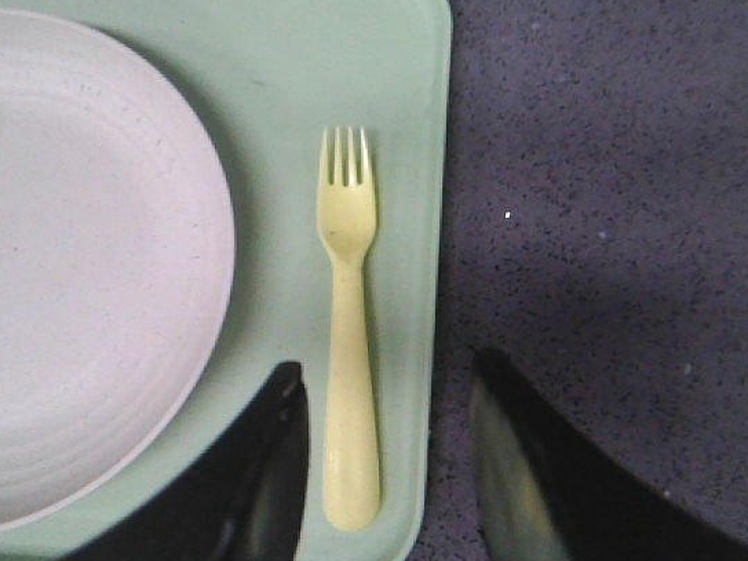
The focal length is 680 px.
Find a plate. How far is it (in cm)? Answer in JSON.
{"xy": [91, 223], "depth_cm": 28.2}
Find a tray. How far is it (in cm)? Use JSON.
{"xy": [287, 40], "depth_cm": 30.5}
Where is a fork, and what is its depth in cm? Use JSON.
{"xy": [346, 196], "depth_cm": 28.7}
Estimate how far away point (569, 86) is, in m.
0.311
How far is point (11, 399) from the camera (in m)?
0.265
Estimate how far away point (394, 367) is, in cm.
27.6
